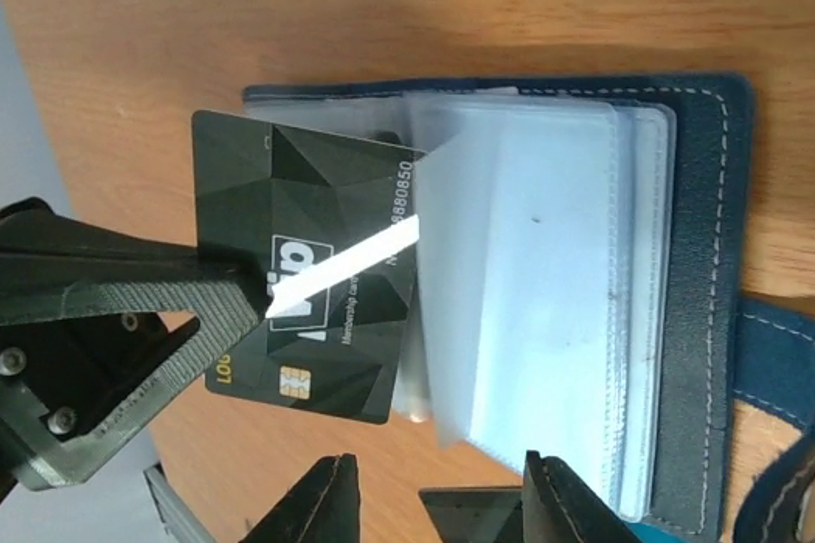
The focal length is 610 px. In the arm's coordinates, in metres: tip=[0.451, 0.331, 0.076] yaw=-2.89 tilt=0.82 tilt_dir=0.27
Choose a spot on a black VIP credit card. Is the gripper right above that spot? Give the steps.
Black VIP credit card: pixel (287, 196)
Spot straight below the gripper: (619, 358)
Offset right in the picture ~ -0.070 m
Offset up in the picture ~ 0.024 m
Picture right, in the arm's axes = (cos(yaw), sin(yaw)) = (cos(-2.89), sin(-2.89)) = (-0.969, -0.249)
Picture up, in the arm's axes = (-sin(yaw), cos(yaw)) = (0.249, -0.969)
Move = offset right * picture right + offset up * picture up = -0.070 * (-0.969, -0.249) + 0.024 * (0.249, -0.969) = (0.074, -0.006) m
Target = tip + move = (0.451, 0.331) + (0.074, -0.006) = (0.525, 0.325) m
Length of the move = sqrt(0.074**2 + (-0.006)**2) = 0.074 m
Lined up (within 0.02 m)? 0.074 >= 0.02, so no
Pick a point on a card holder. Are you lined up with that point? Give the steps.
Card holder: pixel (731, 345)
Spot straight below the gripper: (619, 358)
Offset right in the picture ~ 0.019 m
Offset up in the picture ~ 0.009 m
Picture right, in the arm's axes = (cos(yaw), sin(yaw)) = (cos(-2.89), sin(-2.89)) = (-0.969, -0.249)
Picture up, in the arm's axes = (-sin(yaw), cos(yaw)) = (0.249, -0.969)
Move = offset right * picture right + offset up * picture up = 0.019 * (-0.969, -0.249) + 0.009 * (0.249, -0.969) = (-0.016, -0.013) m
Target = tip + move = (0.451, 0.331) + (-0.016, -0.013) = (0.435, 0.318) m
Length of the move = sqrt((-0.016)**2 + (-0.013)**2) = 0.021 m
Lined up (within 0.02 m)? 0.021 >= 0.02, so no
